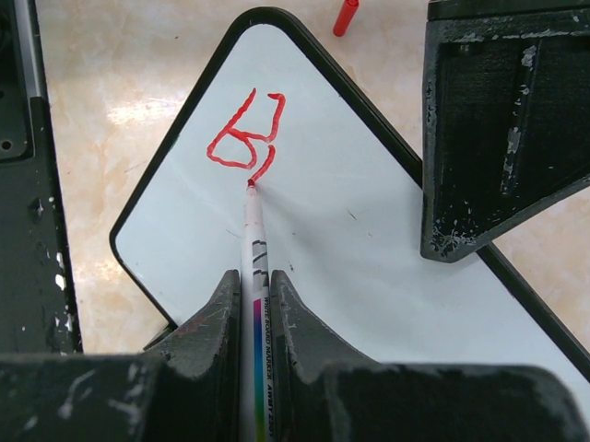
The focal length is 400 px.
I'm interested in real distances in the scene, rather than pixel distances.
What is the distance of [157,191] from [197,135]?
0.051 meters

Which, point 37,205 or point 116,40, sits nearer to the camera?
point 37,205

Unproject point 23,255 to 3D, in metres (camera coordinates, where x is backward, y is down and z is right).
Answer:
(-0.287, 0.026, -0.206)

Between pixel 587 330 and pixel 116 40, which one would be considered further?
pixel 587 330

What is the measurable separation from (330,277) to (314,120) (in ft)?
0.242

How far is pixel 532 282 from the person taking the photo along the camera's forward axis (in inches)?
13.89

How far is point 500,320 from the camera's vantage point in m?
0.157

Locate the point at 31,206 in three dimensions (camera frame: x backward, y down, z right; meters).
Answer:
(-0.292, -0.011, -0.202)

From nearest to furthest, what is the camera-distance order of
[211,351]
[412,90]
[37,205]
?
[211,351], [37,205], [412,90]

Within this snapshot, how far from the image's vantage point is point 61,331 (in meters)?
0.286

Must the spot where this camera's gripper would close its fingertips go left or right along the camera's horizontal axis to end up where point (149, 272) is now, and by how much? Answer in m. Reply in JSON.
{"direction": "left", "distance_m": 0.086}

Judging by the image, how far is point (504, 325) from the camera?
0.157 meters

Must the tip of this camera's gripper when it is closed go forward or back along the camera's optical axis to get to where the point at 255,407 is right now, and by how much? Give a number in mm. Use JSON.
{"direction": "back", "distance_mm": 56}

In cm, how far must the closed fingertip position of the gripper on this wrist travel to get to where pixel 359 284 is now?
5.5

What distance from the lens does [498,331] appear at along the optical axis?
0.523ft

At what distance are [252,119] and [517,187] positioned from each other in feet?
0.340

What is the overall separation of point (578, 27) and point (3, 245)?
0.347m

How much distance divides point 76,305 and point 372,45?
32.4 centimetres

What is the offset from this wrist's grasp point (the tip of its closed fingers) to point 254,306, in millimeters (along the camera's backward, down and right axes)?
(35, 3, 2)

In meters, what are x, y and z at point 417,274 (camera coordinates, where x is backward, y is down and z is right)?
(-0.165, 0.022, 0.049)

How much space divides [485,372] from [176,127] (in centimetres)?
18.6

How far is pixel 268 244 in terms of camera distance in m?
0.199

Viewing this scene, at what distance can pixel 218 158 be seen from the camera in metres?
0.190

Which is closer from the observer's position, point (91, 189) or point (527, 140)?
point (527, 140)

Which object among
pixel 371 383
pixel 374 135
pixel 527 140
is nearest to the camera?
pixel 371 383

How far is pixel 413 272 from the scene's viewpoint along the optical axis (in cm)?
16.6

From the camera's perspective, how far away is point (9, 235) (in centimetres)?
28.6
